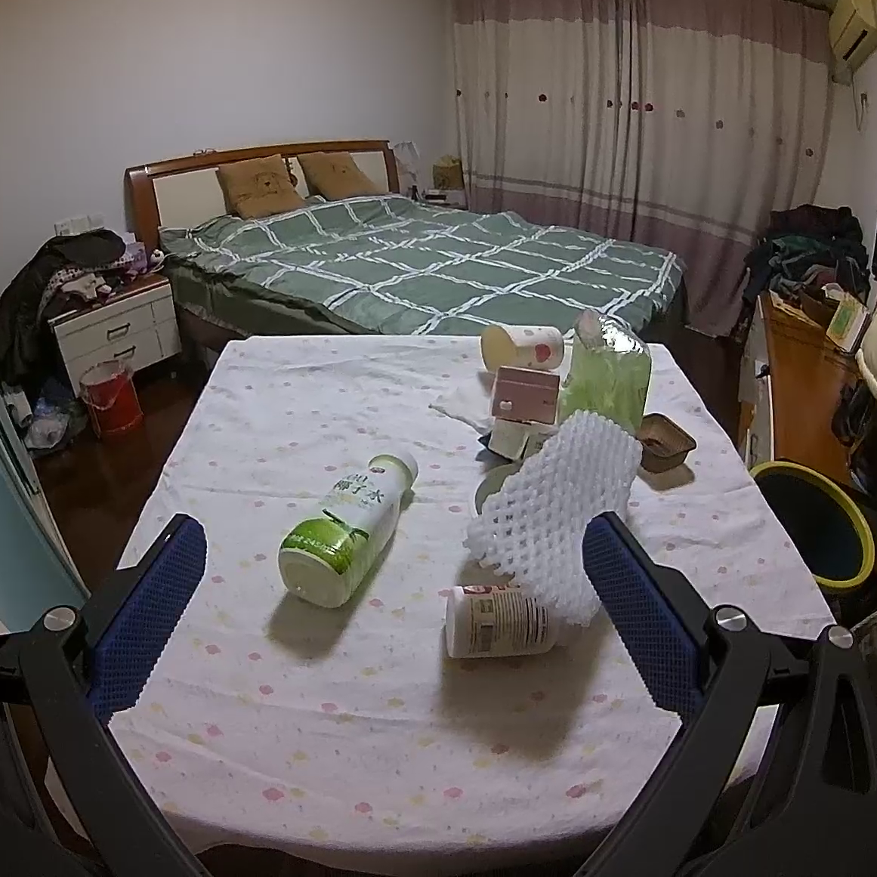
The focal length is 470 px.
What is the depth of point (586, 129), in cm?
267.9
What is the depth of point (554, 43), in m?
2.498
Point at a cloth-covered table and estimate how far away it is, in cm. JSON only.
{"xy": [318, 727], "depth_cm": 22.2}
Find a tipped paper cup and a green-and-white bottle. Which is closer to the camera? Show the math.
Tipped paper cup: pixel (511, 347), depth ≈ 51.8 cm
Green-and-white bottle: pixel (348, 530), depth ≈ 29.9 cm
Compare the depths: 29.9 < 51.8
Closer: green-and-white bottle
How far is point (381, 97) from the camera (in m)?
2.884
